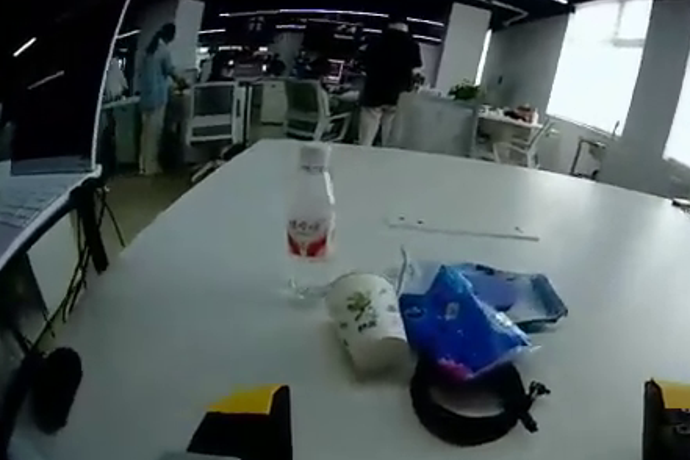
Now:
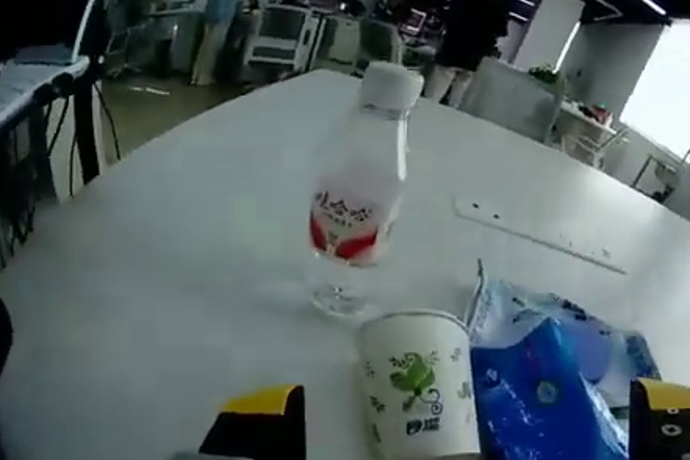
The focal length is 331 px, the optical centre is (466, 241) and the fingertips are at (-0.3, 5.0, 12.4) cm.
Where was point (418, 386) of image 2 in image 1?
[362, 307]
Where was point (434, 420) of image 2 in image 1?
[373, 321]
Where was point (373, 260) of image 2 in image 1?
[328, 256]
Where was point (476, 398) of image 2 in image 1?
[402, 316]
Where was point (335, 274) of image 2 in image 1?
[308, 268]
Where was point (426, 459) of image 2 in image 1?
[373, 346]
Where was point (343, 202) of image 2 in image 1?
[304, 222]
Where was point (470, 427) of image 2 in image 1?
[397, 326]
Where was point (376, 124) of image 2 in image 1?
[311, 176]
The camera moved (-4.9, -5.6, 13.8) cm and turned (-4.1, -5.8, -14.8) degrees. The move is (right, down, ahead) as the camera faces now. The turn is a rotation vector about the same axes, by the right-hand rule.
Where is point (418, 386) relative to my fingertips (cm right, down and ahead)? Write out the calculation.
Same point in image 1: (362, 307)
Lens distortion: small
Corrected for the turn = (362, 307) rotated by (4.1, 5.8, 14.8) degrees = (388, 258)
Shift in y = 258 − 386 = -128 px
Pixels from centre = 258 − 241 = 17 px
Depth = (focal length × move down − pixels from centre × move ahead) ÷ shift = (331 × (-5.6) − 17 × 13.8) ÷ (-128) = (-1853.6 − 234.6) ÷ (-128) = -2088.2 ÷ (-128) = 16.3 cm
Right of the camera ≈ -2.5 cm
Down from the camera ≈ 7.7 cm
Offset = (right, down, depth) − fingertips = (-2.5, 7.7, 16.3) − (-0.3, 5.0, 12.4) = (-2.2, 2.7, 3.9) cm
Between the fingers? no
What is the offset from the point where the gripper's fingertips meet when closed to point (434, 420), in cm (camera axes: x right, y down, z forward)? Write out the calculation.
Same point in image 1: (373, 321)
Lens distortion: too large to triangulate
Depth by eye ≈ 14.3 cm
Right of the camera ≈ -1.6 cm
Down from the camera ≈ 8.6 cm
Offset = (right, down, depth) − fingertips = (-1.6, 8.6, 14.3) − (-0.3, 5.0, 12.4) = (-1.3, 3.6, 1.9) cm
Between the fingers? no
